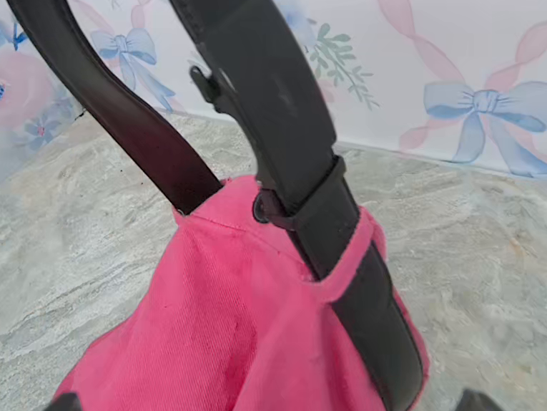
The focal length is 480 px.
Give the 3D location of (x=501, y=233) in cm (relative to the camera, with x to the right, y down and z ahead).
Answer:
(24.5, 2.5, 51.9)

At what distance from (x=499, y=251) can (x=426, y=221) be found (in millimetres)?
80

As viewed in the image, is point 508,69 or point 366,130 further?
point 366,130

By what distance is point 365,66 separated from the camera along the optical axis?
0.599m

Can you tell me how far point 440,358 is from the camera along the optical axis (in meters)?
0.439

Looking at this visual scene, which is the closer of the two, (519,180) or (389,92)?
(519,180)

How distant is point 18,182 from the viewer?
2.397ft

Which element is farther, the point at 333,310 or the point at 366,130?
the point at 366,130

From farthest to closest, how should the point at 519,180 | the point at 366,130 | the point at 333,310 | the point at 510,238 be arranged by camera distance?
the point at 366,130
the point at 519,180
the point at 510,238
the point at 333,310

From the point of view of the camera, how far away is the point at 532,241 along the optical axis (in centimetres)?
50.6

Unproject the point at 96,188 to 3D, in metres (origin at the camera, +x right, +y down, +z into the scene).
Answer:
(-0.250, -0.026, 0.687)

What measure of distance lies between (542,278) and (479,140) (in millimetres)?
185

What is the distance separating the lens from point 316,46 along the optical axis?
613 mm

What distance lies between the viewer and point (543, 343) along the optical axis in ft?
1.423

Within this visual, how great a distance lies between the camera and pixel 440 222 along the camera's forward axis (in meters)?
0.542

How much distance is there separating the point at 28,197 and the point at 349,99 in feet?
1.549

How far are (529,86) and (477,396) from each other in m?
0.512

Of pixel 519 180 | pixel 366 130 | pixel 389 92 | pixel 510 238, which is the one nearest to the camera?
pixel 510 238

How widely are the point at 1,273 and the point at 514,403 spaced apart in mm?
563

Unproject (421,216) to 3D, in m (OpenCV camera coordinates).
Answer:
(0.169, 0.009, 0.553)

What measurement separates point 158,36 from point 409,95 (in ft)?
1.292

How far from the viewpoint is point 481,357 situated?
0.433m

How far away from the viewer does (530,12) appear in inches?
18.55
